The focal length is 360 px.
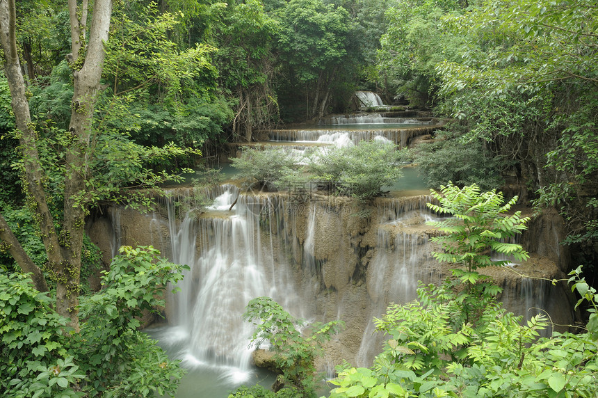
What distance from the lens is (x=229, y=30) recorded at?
51.5 ft

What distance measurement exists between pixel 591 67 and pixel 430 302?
18.2 ft

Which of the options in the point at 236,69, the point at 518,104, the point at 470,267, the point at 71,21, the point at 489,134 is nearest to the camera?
the point at 470,267

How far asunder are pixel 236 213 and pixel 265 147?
4532mm

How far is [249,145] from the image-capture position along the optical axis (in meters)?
15.5

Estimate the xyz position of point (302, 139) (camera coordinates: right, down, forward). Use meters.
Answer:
(0.15, -2.86, 17.19)

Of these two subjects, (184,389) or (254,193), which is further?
(254,193)

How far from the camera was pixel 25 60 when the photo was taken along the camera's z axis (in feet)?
43.6

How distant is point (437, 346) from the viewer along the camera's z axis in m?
3.16

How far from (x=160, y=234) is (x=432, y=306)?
890 centimetres

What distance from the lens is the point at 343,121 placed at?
22.4 metres

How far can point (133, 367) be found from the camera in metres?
4.57

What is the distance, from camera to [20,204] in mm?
9672

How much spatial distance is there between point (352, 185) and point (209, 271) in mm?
4881

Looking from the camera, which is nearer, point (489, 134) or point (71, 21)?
point (71, 21)

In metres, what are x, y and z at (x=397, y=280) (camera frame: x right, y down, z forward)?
(2.43, 2.02, 8.82)

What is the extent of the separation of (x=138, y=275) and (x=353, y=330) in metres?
6.49

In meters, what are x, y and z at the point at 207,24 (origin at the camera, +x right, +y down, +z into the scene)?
(-3.61, -6.87, 14.09)

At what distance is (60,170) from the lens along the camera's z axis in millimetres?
6293

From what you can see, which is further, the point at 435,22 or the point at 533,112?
the point at 435,22

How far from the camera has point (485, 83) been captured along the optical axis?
25.0 ft

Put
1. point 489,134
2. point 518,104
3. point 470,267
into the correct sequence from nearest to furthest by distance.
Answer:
point 470,267
point 518,104
point 489,134

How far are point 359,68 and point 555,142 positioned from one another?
15488 mm
